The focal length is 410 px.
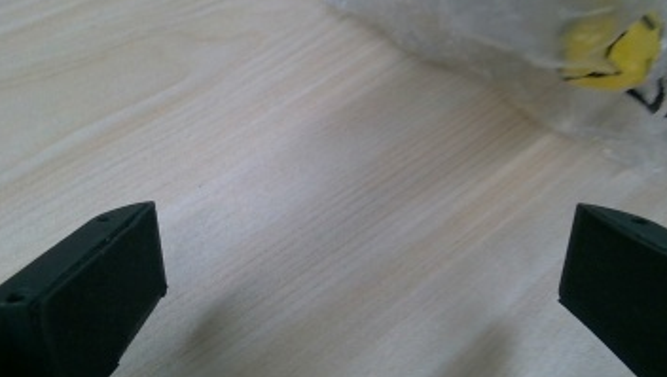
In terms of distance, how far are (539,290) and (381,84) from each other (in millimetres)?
84

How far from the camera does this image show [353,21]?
16.4 centimetres

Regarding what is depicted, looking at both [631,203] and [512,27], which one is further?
[631,203]

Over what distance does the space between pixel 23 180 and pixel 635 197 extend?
0.622ft

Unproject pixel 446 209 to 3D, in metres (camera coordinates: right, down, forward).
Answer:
(0.034, 0.006, 0.125)

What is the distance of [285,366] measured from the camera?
10.1cm

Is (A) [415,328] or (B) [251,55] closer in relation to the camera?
(A) [415,328]

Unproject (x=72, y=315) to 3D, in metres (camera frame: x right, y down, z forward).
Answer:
(-0.039, 0.019, 0.059)

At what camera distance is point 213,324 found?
0.105 m

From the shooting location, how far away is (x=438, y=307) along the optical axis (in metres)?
0.110

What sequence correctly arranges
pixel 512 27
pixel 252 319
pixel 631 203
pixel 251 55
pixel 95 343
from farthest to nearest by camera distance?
pixel 251 55, pixel 631 203, pixel 252 319, pixel 512 27, pixel 95 343

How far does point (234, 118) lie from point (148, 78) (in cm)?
3.6

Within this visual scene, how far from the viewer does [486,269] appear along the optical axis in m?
0.116

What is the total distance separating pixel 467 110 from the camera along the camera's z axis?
14.4 cm

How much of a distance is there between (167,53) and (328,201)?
84 mm

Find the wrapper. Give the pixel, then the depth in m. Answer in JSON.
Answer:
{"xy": [576, 46], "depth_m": 0.085}

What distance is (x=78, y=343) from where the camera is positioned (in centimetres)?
6.0

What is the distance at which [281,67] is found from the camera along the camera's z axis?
0.493 ft
